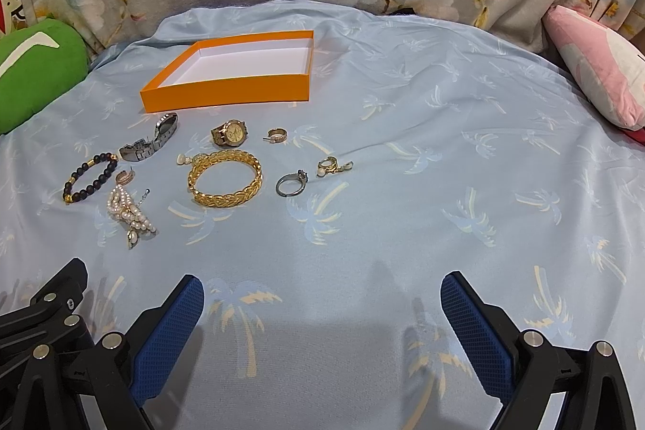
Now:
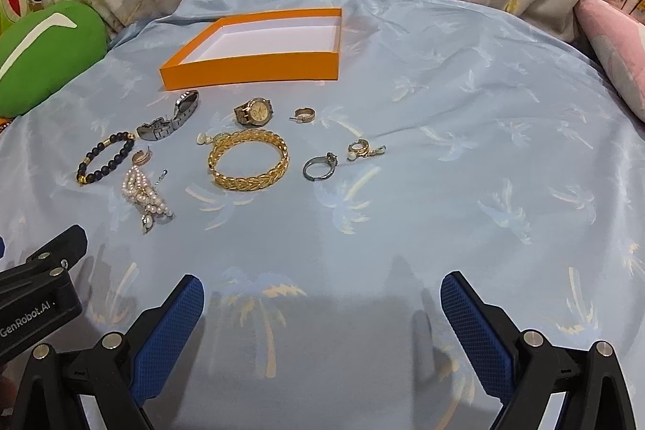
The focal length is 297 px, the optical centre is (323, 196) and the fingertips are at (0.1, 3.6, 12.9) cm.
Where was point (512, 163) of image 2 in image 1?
[478, 173]
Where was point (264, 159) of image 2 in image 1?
[240, 177]
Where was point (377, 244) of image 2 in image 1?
[347, 253]
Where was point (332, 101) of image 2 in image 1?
[303, 121]
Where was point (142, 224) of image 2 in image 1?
[127, 240]
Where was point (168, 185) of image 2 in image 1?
[151, 203]
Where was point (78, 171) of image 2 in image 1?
[64, 190]
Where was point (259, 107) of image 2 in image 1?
[235, 129]
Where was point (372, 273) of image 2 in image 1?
[343, 280]
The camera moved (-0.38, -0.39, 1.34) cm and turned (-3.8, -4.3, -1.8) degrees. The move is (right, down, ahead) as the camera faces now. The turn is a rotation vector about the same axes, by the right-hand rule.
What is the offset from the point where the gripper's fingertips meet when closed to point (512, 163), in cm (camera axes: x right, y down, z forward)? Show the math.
In image 1: (478, 173)
Lens distortion: too large to triangulate
Depth ~ 19.9 cm
Right of the camera ~ 15.0 cm
Down from the camera ~ -2.6 cm
Offset = (right, down, depth) - fingertips = (15.0, -2.6, 19.9) - (0.1, 3.6, 12.9) = (14.9, -6.2, 7.0) cm
Would the fingertips close on that exact spot? no
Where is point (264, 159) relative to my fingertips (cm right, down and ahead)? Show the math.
In image 1: (240, 177)
Lens distortion: small
Corrected for the turn = (240, 177) rotated by (3.8, 4.3, 1.8) degrees = (264, 155)
Disparity in y = 155 - 159 = -4 px, too small to triangulate
Depth ~ 20.7 cm
Right of the camera = (x - centre x) * depth / focal length = (264 - 323) * 20.7 / 297 = -4.1 cm
Down from the camera = (y - centre y) * depth / focal length = (159 - 196) * 20.7 / 297 = -2.6 cm
Offset = (right, down, depth) - fingertips = (-4.1, -2.6, 20.7) - (0.1, 3.6, 12.9) = (-4.2, -6.2, 7.8) cm
Would the fingertips close on that exact spot? no
